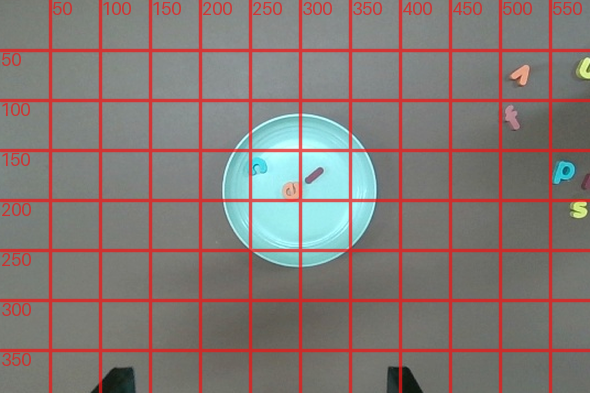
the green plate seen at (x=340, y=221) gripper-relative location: 8 cm right, then 2 cm up, then 41 cm forward
